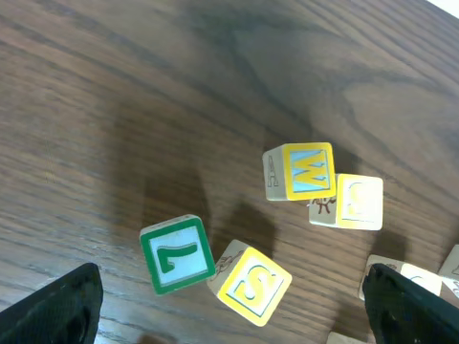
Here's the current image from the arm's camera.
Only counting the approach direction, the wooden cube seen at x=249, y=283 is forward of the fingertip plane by 4.3 cm.
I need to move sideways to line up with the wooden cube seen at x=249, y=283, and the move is 1.0 cm to the right.
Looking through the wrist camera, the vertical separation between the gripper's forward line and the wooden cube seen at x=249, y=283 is 4.4 cm down.
